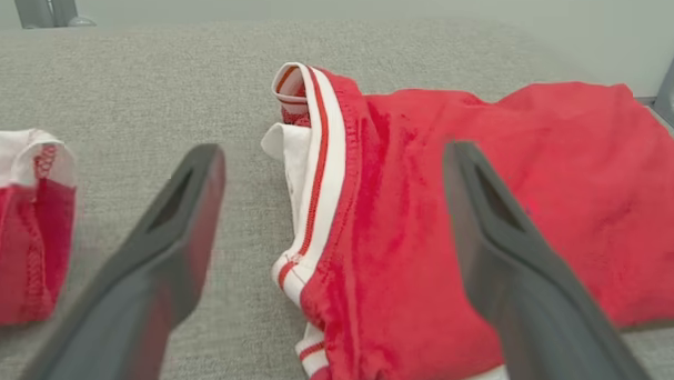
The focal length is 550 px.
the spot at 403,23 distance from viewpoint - 45.5 centimetres
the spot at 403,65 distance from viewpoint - 38.6 centimetres
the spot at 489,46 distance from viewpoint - 43.6 centimetres
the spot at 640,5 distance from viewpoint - 82.6 centimetres
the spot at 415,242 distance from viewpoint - 21.7 centimetres
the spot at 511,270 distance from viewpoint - 8.1 centimetres
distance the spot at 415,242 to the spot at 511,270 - 13.7 centimetres
